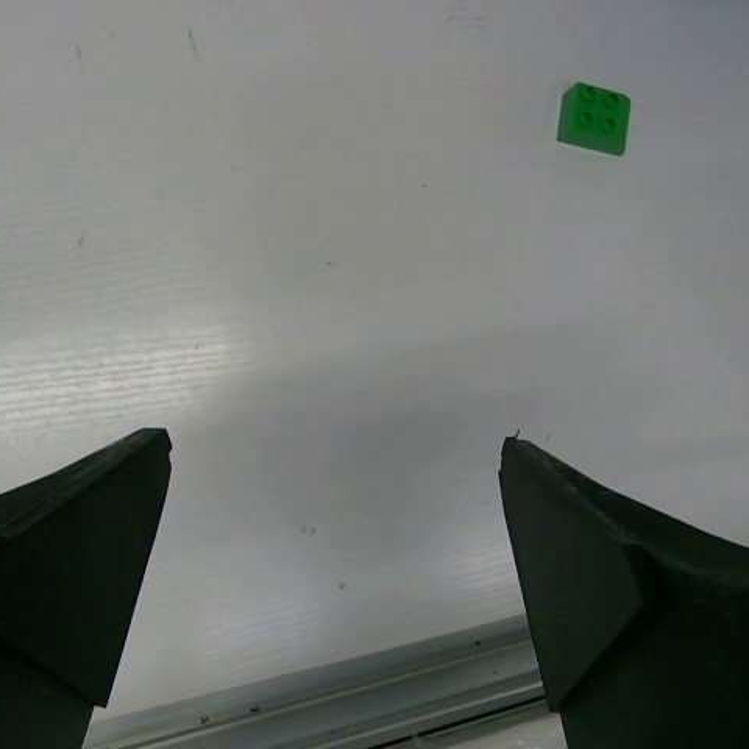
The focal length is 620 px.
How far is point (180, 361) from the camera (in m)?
0.351
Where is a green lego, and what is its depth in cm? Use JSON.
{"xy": [593, 119], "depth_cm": 38.2}
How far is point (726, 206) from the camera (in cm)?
42.1
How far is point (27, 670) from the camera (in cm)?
8.8
